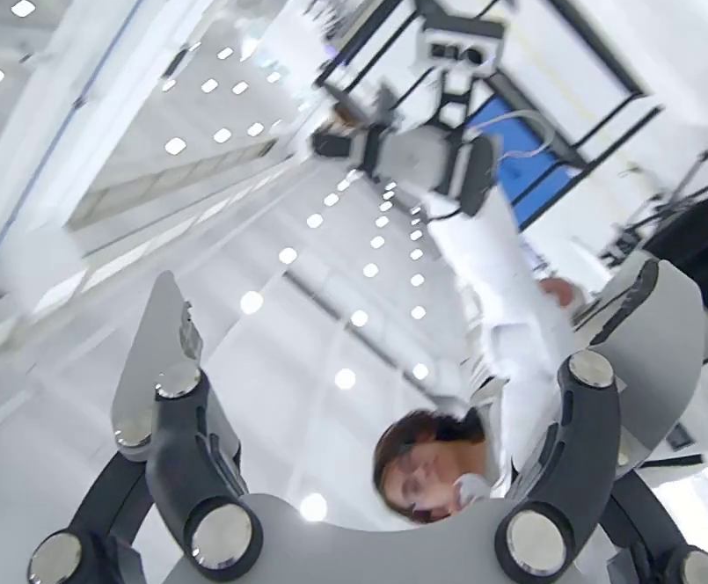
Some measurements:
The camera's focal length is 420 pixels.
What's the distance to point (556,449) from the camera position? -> 70 mm
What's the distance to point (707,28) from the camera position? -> 313 mm
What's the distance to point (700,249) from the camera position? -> 695 mm
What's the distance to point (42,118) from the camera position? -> 2938 mm
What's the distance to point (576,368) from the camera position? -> 81 mm
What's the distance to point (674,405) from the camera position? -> 84 mm
